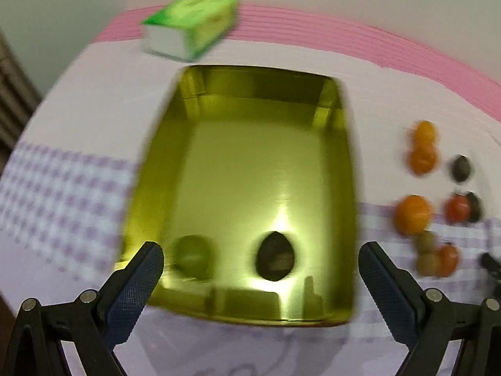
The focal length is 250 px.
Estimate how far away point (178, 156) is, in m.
0.240
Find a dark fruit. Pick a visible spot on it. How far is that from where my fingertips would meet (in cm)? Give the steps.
Where the fingertips would meet: pixel (260, 238), depth: about 13.1 cm
Dark fruit: pixel (275, 256), depth: about 17.5 cm
Forward = object depth - fingertip depth = 17.5 - 13.1 = 4.4 cm
Right of the fingertips: about 1.1 cm
Down from the fingertips: about 2.6 cm
Distance = sqrt(forward^2 + right^2 + down^2) = sqrt(4.4^2 + 1.1^2 + 2.6^2) = 5.2 cm
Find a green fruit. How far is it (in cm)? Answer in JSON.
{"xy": [193, 256], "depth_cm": 16.7}
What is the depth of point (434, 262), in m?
0.178
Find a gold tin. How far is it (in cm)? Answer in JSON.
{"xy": [247, 183], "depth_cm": 23.0}
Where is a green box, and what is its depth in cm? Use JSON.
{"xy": [191, 24], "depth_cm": 26.9}
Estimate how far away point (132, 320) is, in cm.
7.1
